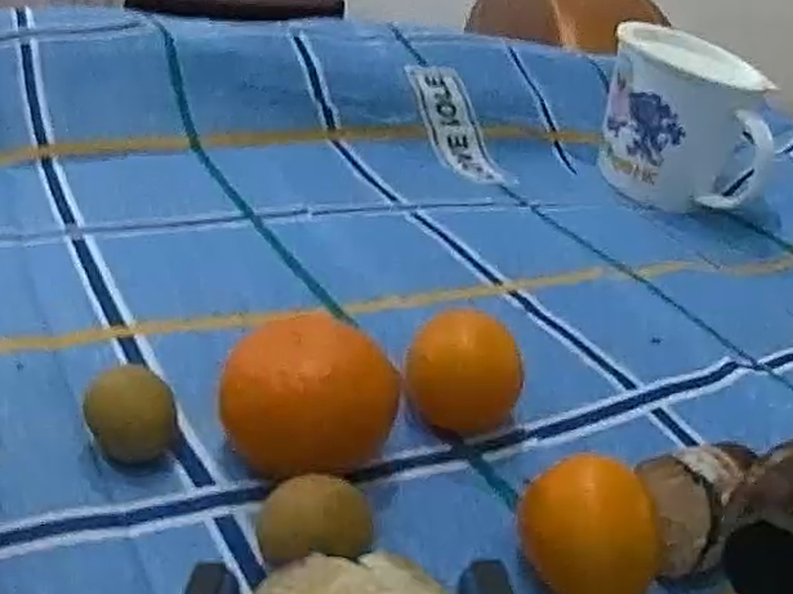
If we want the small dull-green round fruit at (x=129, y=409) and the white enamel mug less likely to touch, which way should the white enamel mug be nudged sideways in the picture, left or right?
right
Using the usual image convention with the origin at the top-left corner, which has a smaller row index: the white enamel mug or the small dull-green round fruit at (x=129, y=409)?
the white enamel mug
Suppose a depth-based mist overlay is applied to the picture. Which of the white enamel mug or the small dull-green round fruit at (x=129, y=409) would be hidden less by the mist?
the small dull-green round fruit
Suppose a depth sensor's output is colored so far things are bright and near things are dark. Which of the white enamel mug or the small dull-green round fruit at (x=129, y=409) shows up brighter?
the white enamel mug
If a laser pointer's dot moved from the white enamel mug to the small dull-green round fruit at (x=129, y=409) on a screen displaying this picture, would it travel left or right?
left
